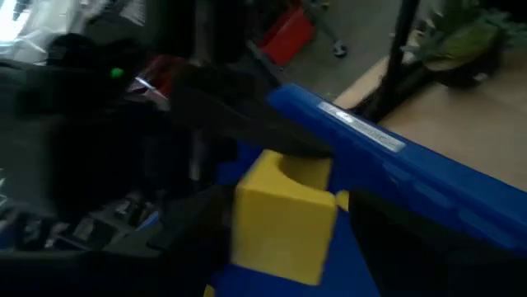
Measured sideways from the fingers, the position of the yellow block at (284, 205) is 0.3 cm left.
